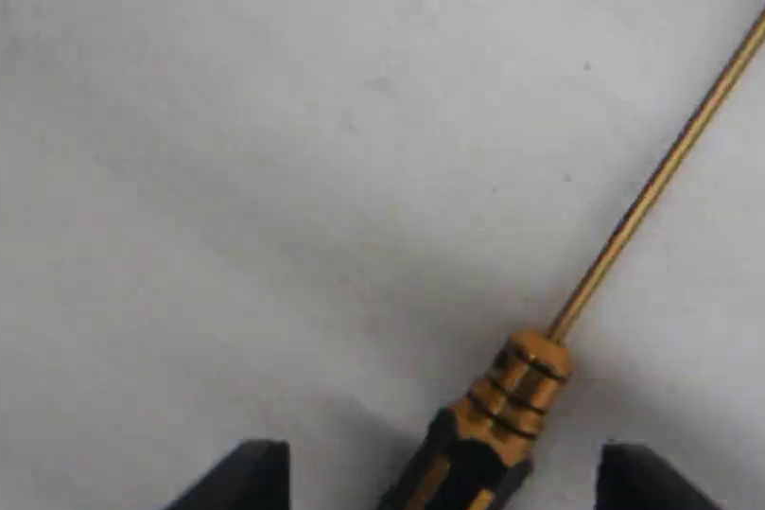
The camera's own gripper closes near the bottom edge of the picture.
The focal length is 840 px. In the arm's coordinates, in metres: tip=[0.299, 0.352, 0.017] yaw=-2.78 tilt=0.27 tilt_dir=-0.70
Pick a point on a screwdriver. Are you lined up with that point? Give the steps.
Screwdriver: at (472, 473)
Spot straight below the gripper: (454, 463)
Offset right in the image ≈ 0.003 m
Offset up in the image ≈ -0.001 m
Image right, in the arm's axes = (cos(yaw), sin(yaw)) = (cos(-2.78), sin(-2.78)) = (-0.935, -0.354)
Image up, in the arm's axes = (-sin(yaw), cos(yaw)) = (0.354, -0.935)
Move = offset right × image right + offset up × image up = 0.003 × (-0.935, -0.354) + (-0.001) × (0.354, -0.935) = (-0.003, 0.000) m
New position = tip + move = (0.299, 0.352) + (-0.003, 0.000) = (0.296, 0.352) m
Length of the move = √((-0.003)² + 0.000²) = 0.003 m
Lined up (within 0.02 m)? 0.003 < 0.02, so yes
